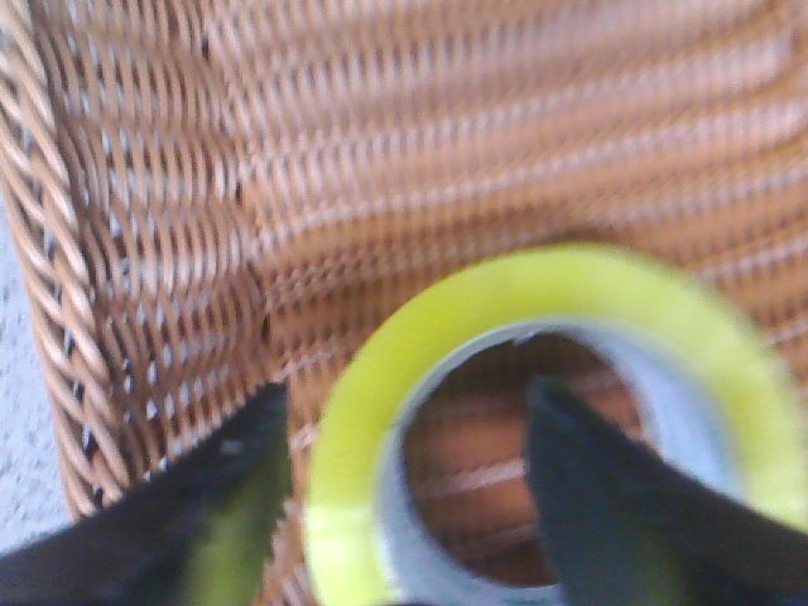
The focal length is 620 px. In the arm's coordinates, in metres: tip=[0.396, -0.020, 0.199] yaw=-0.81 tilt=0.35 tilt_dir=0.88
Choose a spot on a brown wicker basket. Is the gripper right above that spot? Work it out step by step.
Brown wicker basket: at (236, 177)
Spot straight below the gripper: (404, 424)
Gap right in the picture ~ -0.055 m
Gap up in the picture ~ 0.061 m
Picture right, in the arm's axes = (cos(yaw), sin(yaw)) = (cos(-0.81), sin(-0.81)) = (0.689, -0.724)
Picture up, in the arm's axes = (-sin(yaw), cos(yaw)) = (0.724, 0.689)
Move = gap right * picture right + gap up * picture up = -0.055 * (0.689, -0.724) + 0.061 * (0.724, 0.689) = (0.006, 0.082) m
Goal = tip + move = (0.396, -0.020) + (0.006, 0.082) = (0.402, 0.062) m
Distance to move = sqrt(0.006**2 + 0.082**2) = 0.082 m
Lined up (within 0.02 m)? 0.082 >= 0.02, so no
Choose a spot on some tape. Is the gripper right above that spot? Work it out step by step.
Tape: at (716, 397)
Spot straight below the gripper: (404, 424)
Gap right in the picture ~ 0.068 m
Gap up in the picture ~ 0.009 m
Picture right, in the arm's axes = (cos(yaw), sin(yaw)) = (cos(-0.81), sin(-0.81)) = (0.689, -0.724)
Picture up, in the arm's axes = (-sin(yaw), cos(yaw)) = (0.724, 0.689)
Move = gap right * picture right + gap up * picture up = 0.068 * (0.689, -0.724) + 0.009 * (0.724, 0.689) = (0.053, -0.043) m
Goal = tip + move = (0.396, -0.020) + (0.053, -0.043) = (0.449, -0.063) m
Distance to move = sqrt(0.053**2 + (-0.043)**2) = 0.068 m
Lined up (within 0.02 m)? 0.068 >= 0.02, so no
